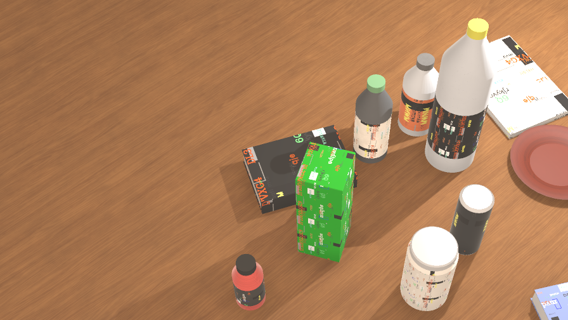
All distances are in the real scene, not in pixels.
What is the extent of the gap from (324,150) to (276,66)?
43.5 cm

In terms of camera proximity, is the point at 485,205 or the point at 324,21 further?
the point at 324,21

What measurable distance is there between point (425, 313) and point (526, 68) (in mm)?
565

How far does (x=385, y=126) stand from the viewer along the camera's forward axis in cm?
130.0

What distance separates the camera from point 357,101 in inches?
50.84

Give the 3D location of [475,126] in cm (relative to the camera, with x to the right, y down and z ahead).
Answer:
(31.8, -5.5, 126.4)

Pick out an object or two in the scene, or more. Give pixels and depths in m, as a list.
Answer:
- box (324, 200): 1.125 m
- bottle (418, 96): 1.325 m
- jar (429, 268): 1.092 m

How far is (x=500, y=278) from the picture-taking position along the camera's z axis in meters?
1.228

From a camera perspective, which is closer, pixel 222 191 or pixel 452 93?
pixel 452 93

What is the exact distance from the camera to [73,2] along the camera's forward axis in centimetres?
166.7

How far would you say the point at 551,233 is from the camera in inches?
50.20

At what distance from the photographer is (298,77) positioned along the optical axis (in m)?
1.508

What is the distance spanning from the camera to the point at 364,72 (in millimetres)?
1512

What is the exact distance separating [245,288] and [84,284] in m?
0.284

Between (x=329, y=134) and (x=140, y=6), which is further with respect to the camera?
(x=140, y=6)

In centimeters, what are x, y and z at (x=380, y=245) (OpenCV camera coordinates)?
(16.1, 14.2, 127.2)

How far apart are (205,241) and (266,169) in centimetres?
16.5

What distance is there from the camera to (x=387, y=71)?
151.0cm
